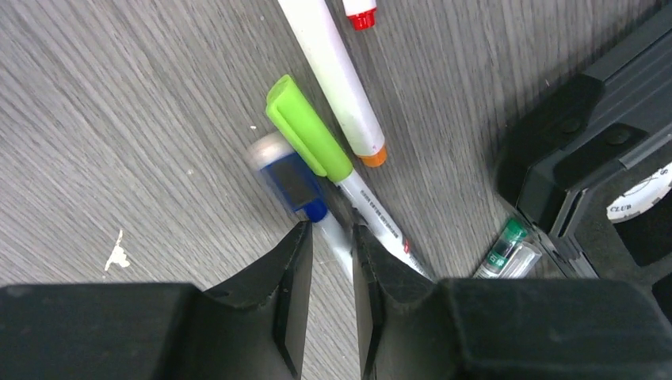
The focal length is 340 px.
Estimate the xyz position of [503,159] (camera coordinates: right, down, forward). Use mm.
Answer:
(62, -12, 127)

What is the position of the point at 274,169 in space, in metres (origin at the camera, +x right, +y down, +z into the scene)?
(-0.022, -0.008, 0.125)

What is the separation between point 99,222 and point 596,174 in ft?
0.573

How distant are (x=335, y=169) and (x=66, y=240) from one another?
113 millimetres

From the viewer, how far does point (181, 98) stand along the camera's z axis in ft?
0.385

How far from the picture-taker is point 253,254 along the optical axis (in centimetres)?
15.5

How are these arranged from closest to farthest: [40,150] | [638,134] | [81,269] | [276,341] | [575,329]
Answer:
[575,329]
[276,341]
[638,134]
[40,150]
[81,269]

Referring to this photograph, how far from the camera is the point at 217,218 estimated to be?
14.3cm

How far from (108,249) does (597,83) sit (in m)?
0.197

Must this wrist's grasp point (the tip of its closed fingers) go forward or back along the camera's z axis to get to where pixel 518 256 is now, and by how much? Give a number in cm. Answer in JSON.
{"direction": "forward", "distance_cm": 2.6}

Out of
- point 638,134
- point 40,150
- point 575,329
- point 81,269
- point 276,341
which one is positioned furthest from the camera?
point 81,269

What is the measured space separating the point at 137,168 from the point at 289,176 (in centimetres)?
5.7

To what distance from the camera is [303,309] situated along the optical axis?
10.7 cm

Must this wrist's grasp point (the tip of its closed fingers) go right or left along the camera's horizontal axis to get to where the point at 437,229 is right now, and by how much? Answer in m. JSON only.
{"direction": "right", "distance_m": 0.052}

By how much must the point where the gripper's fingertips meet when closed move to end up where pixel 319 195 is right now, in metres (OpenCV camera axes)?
(-0.004, -0.016, -0.016)

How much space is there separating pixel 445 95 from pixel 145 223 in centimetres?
13.1

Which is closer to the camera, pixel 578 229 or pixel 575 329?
pixel 575 329

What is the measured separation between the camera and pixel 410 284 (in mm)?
80

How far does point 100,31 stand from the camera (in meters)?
0.104

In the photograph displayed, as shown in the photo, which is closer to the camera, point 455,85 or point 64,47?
point 64,47

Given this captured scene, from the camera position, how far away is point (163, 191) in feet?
0.437

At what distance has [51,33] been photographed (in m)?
0.102

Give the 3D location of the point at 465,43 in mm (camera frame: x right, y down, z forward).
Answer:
(47, -54, 123)

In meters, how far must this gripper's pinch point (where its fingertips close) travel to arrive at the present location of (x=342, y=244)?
0.007

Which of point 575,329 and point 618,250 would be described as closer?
point 575,329

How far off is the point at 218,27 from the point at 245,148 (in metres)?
0.042

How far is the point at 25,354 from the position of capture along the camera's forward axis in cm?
3.1
